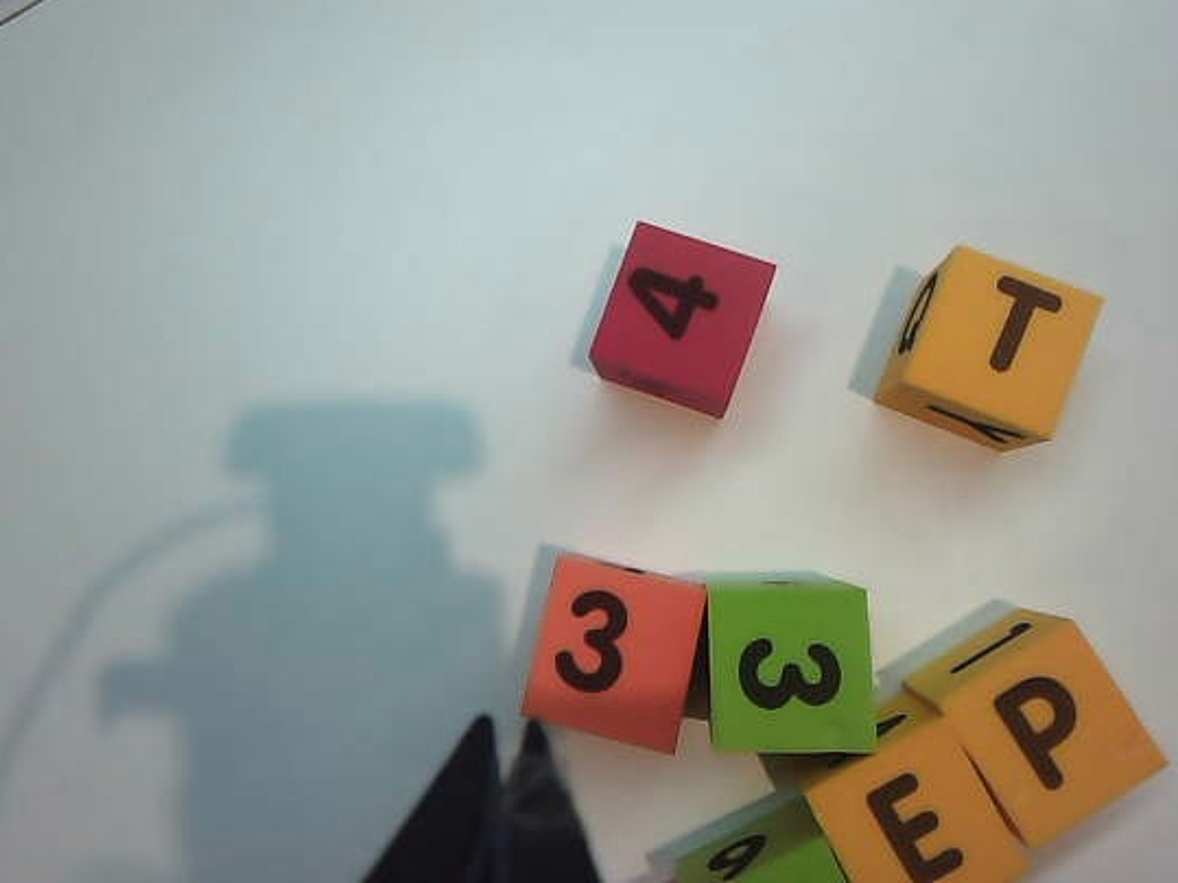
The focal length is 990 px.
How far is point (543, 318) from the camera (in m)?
0.39
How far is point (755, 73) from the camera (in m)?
0.40
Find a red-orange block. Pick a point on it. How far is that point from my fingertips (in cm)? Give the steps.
Where the fingertips would meet: at (505, 759), depth: about 9.5 cm
Red-orange block: at (619, 626), depth: about 32.0 cm
Forward = object depth - fingertip depth = 32.0 - 9.5 = 22.5 cm
Right of the fingertips: about 1.5 cm
Down from the fingertips: about 4.8 cm
Distance = sqrt(forward^2 + right^2 + down^2) = sqrt(22.5^2 + 1.5^2 + 4.8^2) = 23.1 cm
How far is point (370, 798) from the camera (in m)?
0.36
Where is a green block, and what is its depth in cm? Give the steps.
Position in the image: (790, 641)
Edge pixels: (789, 583), (793, 751)
Apparent span = sqrt((793 - 789)^2 + (751 - 583)^2) = 168 px
Real span: about 5.1 cm
Distance = focal length * real span / apparent span = 990 * 5.1 / 168 = 30.1 cm
